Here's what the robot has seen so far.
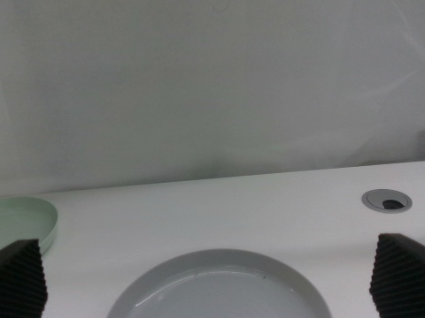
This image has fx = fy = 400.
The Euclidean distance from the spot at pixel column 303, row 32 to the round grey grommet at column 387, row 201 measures 247 millimetres.
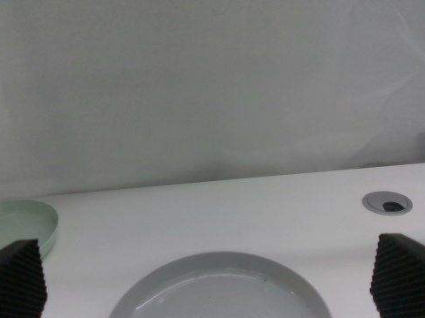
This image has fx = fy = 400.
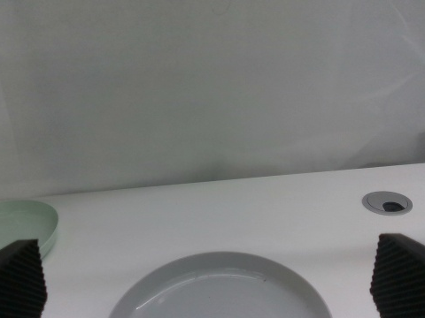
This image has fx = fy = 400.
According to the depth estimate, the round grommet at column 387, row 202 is 513 millimetres from the camera.
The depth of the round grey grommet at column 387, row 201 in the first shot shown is 511 millimetres.
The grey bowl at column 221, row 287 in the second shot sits 381 millimetres from the camera.
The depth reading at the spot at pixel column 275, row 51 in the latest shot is 562 millimetres.
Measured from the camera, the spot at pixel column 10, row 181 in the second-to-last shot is 601 millimetres away.
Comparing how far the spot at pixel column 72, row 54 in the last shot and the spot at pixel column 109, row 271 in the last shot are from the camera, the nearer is the spot at pixel column 109, row 271 in the last shot.
